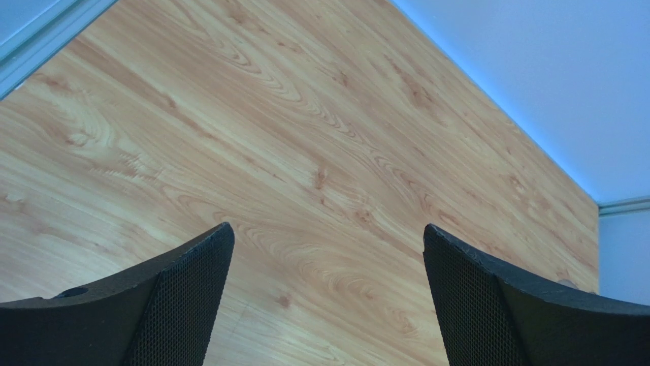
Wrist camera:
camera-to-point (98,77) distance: 35.3 centimetres
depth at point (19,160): 30.4 centimetres
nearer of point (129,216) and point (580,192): Point (129,216)
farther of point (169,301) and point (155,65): Point (155,65)
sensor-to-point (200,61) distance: 41.7 centimetres
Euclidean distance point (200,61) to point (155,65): 5.4 centimetres
